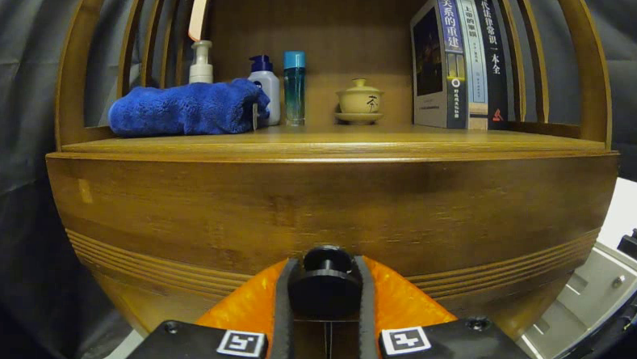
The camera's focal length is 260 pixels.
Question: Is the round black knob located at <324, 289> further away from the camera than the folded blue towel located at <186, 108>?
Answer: nope

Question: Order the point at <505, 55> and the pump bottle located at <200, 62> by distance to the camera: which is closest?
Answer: point at <505, 55>

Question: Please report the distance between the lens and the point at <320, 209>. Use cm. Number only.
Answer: 15.2

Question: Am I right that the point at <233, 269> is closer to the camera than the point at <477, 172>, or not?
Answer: nope

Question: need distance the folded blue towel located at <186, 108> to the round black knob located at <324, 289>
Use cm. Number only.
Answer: 22.2

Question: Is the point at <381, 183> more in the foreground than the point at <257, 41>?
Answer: yep

